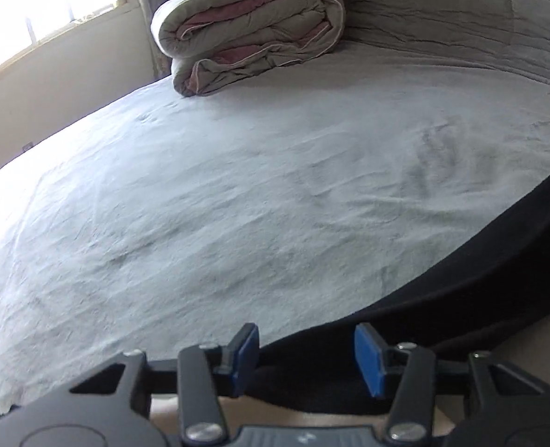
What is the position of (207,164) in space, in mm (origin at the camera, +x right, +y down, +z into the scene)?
(-90, -78, 449)

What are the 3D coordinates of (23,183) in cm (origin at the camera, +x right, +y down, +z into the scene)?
(-59.4, -10.4, 65.7)

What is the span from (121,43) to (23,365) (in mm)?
2288

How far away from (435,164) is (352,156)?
0.311 feet

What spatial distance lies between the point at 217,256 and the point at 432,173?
0.750ft

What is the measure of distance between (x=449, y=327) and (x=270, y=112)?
45.6cm

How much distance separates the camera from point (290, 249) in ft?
0.95

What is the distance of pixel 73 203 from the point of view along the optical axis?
0.48 metres

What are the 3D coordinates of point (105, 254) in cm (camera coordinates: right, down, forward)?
(-18.8, 3.1, 34.9)

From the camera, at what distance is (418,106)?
0.45 metres

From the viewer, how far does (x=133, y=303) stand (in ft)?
0.93

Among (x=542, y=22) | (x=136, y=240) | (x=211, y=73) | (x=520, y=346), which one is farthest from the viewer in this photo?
(x=211, y=73)

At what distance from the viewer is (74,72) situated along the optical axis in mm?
1867

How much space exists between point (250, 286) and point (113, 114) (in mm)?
821

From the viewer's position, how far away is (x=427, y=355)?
0.09 m

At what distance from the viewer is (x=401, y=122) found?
423 millimetres

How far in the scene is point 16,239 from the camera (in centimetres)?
44.8

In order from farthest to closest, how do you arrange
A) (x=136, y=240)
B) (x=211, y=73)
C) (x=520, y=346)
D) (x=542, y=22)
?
(x=211, y=73) → (x=542, y=22) → (x=136, y=240) → (x=520, y=346)

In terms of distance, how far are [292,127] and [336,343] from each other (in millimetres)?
365

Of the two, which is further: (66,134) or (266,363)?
(66,134)

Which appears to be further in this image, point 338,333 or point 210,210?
point 210,210

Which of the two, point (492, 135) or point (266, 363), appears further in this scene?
point (492, 135)

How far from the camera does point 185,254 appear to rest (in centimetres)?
31.6
